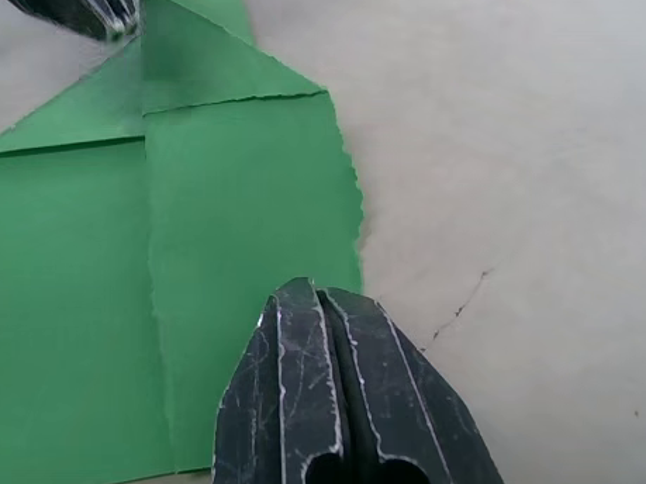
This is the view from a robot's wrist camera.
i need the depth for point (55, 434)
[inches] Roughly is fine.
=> 4 in.
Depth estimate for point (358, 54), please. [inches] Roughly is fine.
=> 6 in.
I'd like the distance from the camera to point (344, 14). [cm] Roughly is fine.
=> 15 cm.
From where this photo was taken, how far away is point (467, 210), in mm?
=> 119 mm.
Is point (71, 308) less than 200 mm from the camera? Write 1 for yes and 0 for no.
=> 1
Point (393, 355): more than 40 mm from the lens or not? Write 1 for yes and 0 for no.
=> 1
